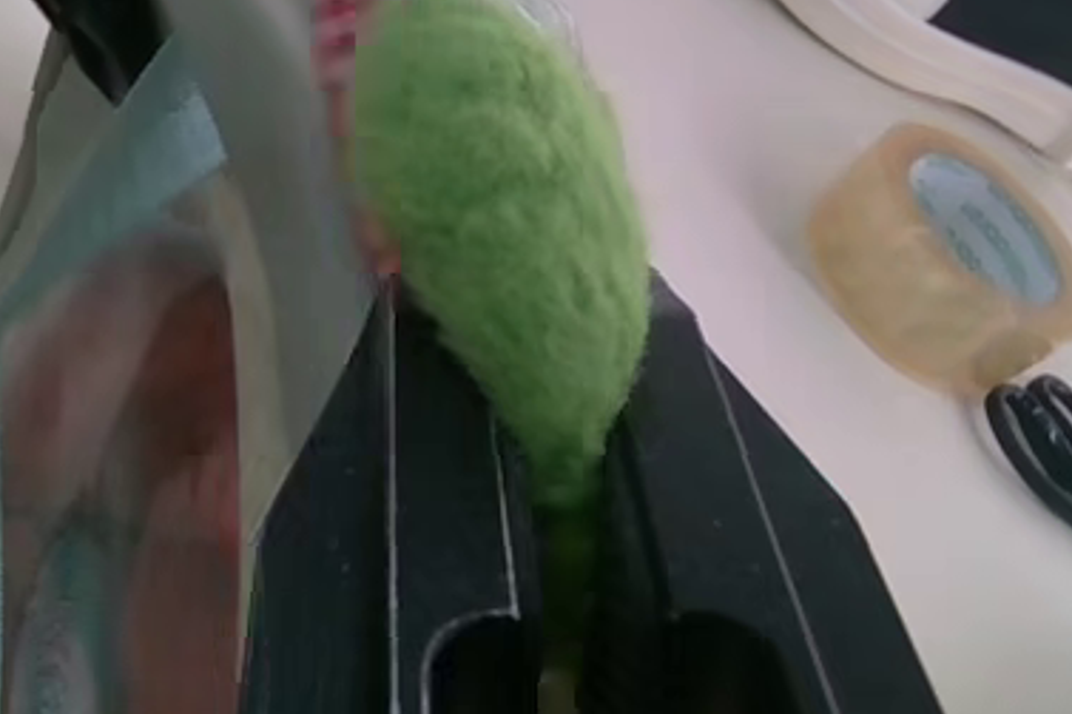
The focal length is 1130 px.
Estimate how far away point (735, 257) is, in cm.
42.1
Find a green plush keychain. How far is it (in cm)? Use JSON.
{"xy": [504, 211], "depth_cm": 6.6}
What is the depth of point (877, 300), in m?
0.420
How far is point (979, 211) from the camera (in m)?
0.446
